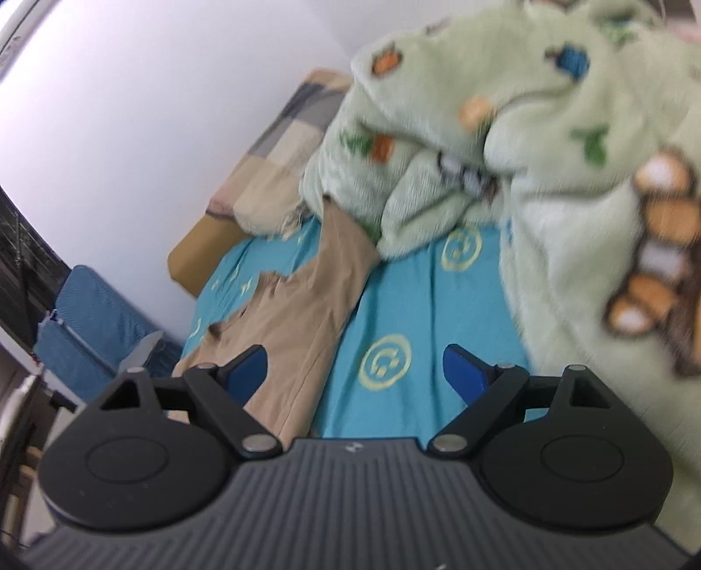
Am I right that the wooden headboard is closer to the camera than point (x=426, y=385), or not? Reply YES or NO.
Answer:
NO
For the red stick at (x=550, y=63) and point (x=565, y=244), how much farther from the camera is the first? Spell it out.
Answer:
red stick not found
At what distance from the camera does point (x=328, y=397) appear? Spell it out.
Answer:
forty centimetres
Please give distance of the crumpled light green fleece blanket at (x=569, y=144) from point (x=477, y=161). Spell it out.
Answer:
fourteen centimetres
